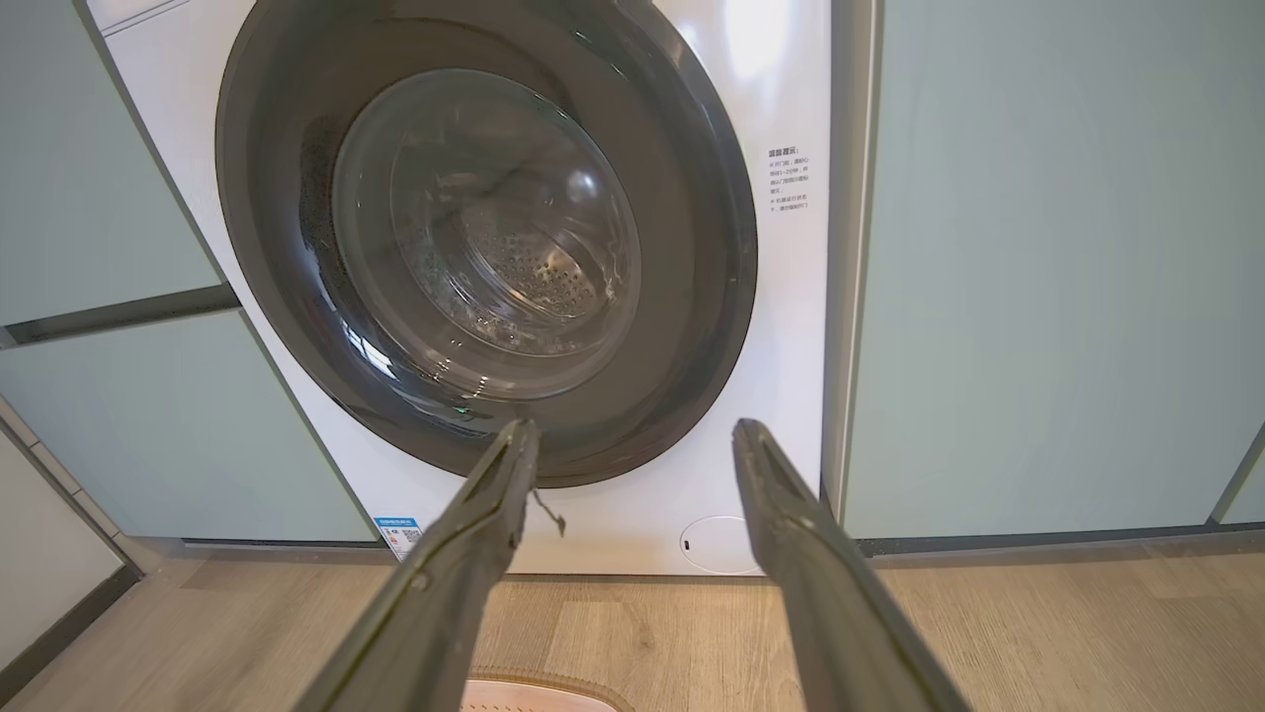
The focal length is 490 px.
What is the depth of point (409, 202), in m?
0.454
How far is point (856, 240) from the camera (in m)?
0.412
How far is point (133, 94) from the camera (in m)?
0.413
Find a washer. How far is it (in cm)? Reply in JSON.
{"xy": [502, 186], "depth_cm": 43.7}
